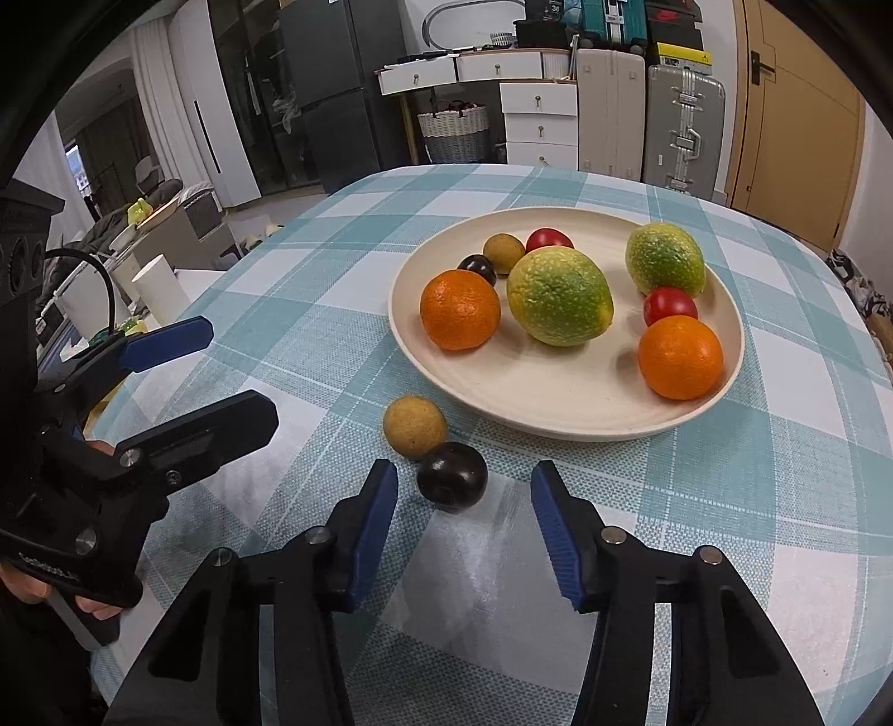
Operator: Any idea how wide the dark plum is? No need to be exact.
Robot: Approx. 25 mm
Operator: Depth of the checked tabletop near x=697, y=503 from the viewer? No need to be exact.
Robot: Approx. 114 mm
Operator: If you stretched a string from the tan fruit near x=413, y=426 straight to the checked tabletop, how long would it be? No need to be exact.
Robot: Approx. 125 mm
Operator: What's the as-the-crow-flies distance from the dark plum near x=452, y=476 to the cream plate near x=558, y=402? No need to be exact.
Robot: Approx. 64 mm
